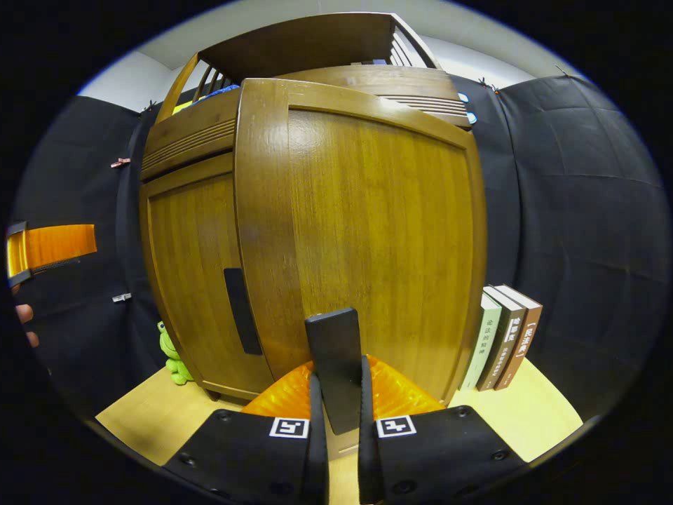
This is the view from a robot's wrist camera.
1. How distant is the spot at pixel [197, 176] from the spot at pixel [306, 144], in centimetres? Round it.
24 centimetres
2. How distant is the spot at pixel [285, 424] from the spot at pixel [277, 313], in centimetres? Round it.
8 centimetres
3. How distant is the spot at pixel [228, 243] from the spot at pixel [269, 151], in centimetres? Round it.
21 centimetres
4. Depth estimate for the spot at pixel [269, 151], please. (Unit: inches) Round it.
5 inches
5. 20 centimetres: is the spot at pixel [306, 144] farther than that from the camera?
No
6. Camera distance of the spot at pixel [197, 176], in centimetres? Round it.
27 centimetres
